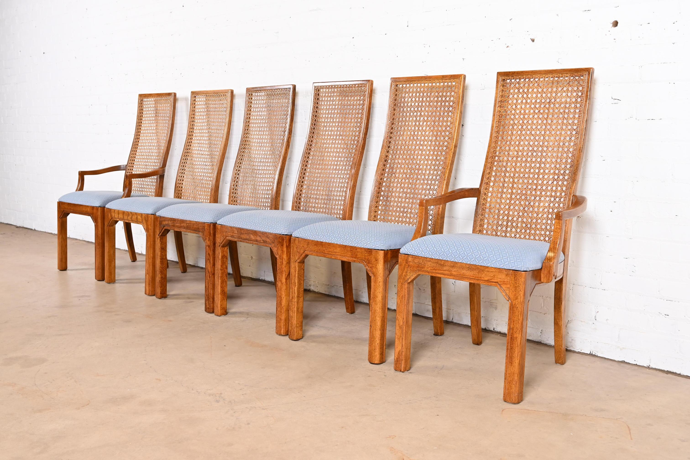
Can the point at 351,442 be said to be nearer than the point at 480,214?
Yes

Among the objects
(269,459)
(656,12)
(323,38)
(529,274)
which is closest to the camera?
(269,459)

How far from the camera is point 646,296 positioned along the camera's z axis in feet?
7.50

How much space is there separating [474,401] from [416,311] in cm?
108

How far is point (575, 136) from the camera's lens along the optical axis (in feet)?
7.51

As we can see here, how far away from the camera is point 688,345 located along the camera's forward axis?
2193 mm

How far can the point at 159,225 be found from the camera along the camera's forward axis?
3018 mm

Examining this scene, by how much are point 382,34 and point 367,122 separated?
0.49m

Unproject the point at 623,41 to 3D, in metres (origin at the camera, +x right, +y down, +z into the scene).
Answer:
(1.09, -0.74, 2.26)

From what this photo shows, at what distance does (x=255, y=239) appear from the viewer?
257 centimetres

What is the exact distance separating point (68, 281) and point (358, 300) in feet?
5.67

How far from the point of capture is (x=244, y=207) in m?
3.06

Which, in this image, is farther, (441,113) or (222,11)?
(222,11)

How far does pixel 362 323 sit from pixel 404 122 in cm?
98

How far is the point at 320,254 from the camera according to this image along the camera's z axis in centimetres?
232

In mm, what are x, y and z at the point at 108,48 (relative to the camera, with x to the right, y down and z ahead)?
(-1850, -1421, 4520)

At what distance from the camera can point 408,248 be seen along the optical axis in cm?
205

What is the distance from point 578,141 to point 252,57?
6.89 feet

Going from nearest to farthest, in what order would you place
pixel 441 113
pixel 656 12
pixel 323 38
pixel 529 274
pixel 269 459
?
pixel 269 459 → pixel 529 274 → pixel 656 12 → pixel 441 113 → pixel 323 38

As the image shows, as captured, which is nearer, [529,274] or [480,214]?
[529,274]

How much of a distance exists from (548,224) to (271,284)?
181 centimetres

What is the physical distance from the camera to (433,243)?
6.58 feet

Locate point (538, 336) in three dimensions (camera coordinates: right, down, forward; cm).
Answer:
(86, 47, 255)
